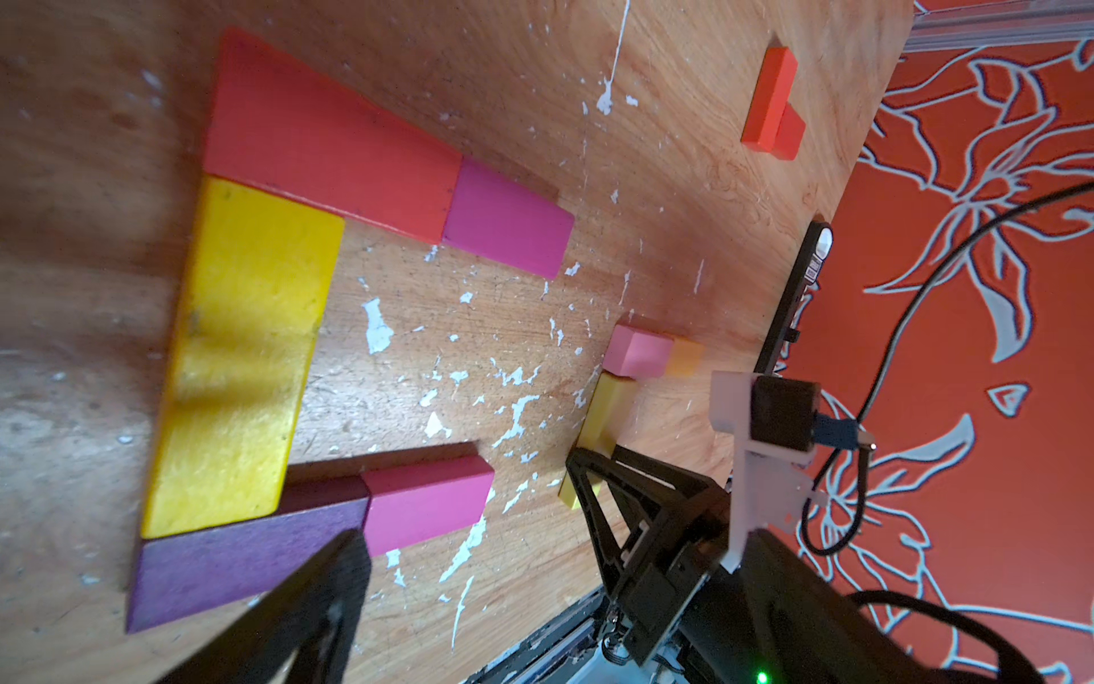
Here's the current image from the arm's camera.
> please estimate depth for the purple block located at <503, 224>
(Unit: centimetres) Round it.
14 cm
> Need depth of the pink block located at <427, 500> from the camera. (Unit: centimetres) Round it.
16 cm
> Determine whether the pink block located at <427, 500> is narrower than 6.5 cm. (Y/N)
Y
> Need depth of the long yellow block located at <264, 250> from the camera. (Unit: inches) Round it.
4 in
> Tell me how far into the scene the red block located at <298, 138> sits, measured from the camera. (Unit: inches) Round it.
4 in
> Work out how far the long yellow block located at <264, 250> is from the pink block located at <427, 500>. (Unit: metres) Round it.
0.11 m
